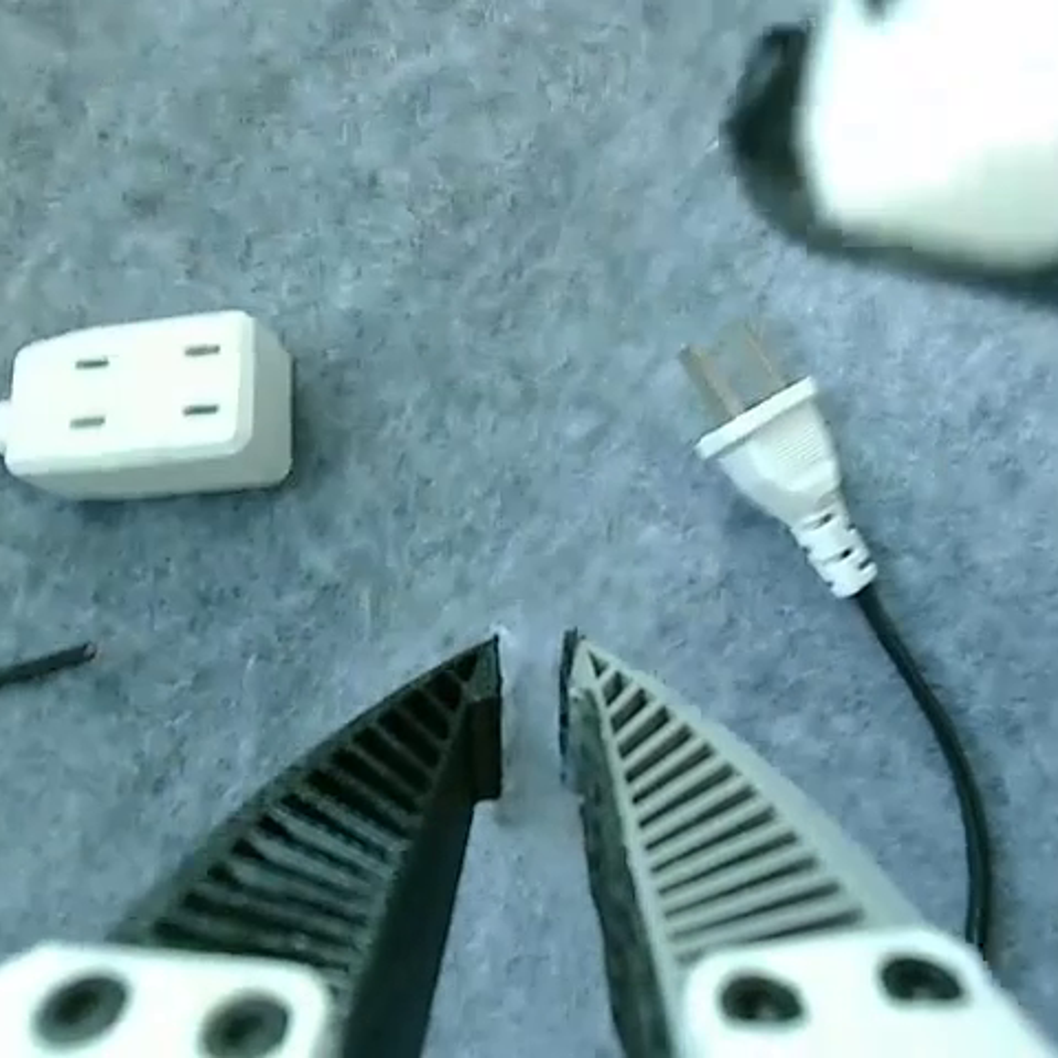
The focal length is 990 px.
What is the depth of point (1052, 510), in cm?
18.1
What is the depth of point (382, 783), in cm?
10.4
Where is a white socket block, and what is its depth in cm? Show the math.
Position in the image: (148, 406)
Opposite edges: (135, 325), (148, 494)
Apparent size = √((148 - 135)² + (494 - 325)²) = 169 px
Actual size ≈ 3.1 cm
Depth = focal length · actual size / apparent size = 990 · 3.1 / 169 = 18.2 cm
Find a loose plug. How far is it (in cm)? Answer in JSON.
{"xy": [763, 430], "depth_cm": 17.4}
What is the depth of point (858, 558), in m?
0.178
